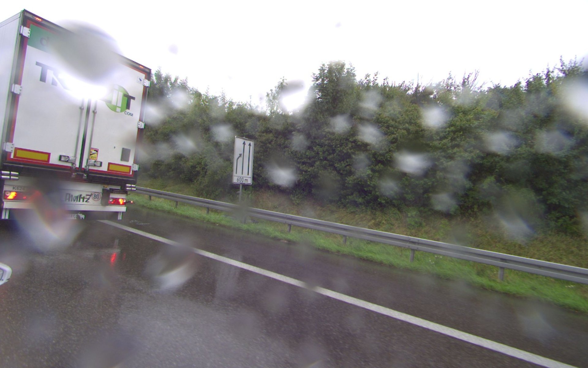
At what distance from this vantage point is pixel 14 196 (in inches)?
236

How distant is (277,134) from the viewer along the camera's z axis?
16034 mm

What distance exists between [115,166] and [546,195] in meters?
13.2

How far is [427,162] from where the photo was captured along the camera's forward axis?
11.5 m

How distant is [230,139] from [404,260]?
1212cm

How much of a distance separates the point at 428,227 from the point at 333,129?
5.57 m

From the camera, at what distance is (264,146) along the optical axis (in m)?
16.0

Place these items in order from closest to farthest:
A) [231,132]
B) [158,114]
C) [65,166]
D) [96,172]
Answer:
[65,166], [96,172], [158,114], [231,132]

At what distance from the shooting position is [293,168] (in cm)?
1484

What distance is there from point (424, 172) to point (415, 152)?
822 mm

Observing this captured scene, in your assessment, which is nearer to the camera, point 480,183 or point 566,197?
point 566,197

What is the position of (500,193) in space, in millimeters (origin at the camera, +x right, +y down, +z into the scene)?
(7651, 66, 11284)

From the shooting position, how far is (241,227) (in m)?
10.7

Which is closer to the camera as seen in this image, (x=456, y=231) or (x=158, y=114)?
(x=158, y=114)

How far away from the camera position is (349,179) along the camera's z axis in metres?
12.8

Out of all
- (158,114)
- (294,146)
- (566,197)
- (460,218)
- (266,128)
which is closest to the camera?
(158,114)

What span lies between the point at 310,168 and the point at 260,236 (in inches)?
193

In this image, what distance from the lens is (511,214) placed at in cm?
1081

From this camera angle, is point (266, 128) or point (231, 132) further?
point (231, 132)

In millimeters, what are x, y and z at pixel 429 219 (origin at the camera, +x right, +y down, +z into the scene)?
(5405, 1032, 12137)

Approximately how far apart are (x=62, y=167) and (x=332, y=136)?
32.4 ft

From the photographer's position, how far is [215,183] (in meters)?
16.8

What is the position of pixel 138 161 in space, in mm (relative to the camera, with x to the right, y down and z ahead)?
(-3929, -742, 7560)
